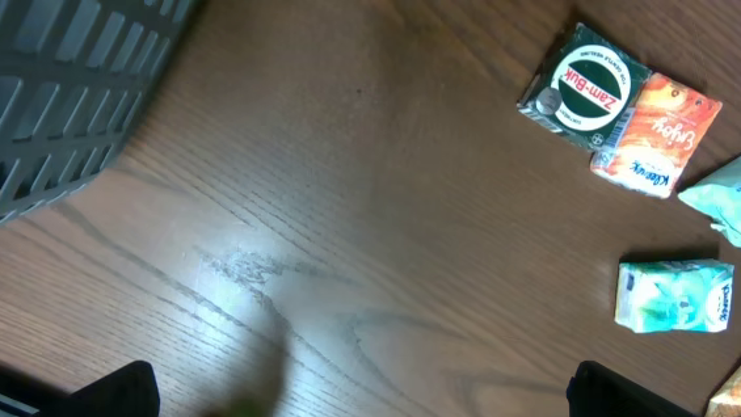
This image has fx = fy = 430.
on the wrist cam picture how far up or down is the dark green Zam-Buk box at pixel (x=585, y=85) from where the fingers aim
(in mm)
Jog 38 mm up.
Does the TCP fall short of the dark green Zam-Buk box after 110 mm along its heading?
Yes
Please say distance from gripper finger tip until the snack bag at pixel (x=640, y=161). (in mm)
It measures 293 mm.
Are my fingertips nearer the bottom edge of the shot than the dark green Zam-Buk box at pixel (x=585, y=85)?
Yes.
